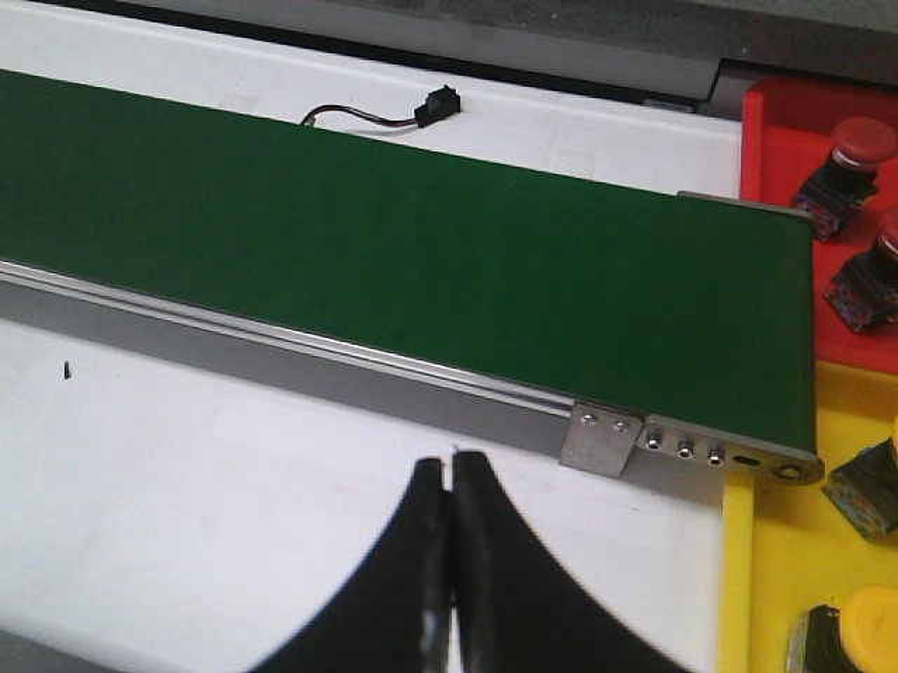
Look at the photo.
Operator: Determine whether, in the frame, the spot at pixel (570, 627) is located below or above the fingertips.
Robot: below
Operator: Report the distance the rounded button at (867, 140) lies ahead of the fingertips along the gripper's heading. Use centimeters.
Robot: 33.6cm
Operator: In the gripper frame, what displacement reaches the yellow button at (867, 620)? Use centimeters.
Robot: 15.8cm to the right, 13.1cm down, 11.3cm forward
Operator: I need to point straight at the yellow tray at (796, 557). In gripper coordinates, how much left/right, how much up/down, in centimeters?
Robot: 17.4cm to the right, 16.6cm down
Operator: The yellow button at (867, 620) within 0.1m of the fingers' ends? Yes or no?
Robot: no
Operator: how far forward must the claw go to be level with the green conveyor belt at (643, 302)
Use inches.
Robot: 9.7in
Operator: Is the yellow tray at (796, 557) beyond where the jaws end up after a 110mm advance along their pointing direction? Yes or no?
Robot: yes
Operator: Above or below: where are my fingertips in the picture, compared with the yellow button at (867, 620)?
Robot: above
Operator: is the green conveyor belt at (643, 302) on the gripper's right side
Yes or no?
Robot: yes
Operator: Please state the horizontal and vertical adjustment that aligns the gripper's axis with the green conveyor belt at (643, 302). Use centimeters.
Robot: 9.9cm to the right, 4.8cm down
